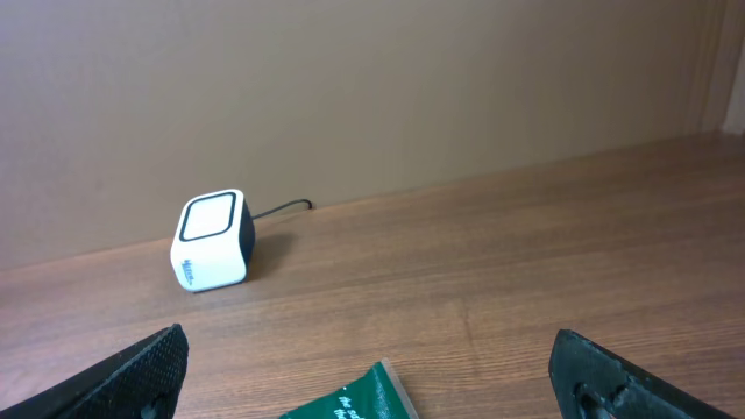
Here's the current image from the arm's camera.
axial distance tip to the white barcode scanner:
0.34 meters
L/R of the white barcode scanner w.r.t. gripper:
left
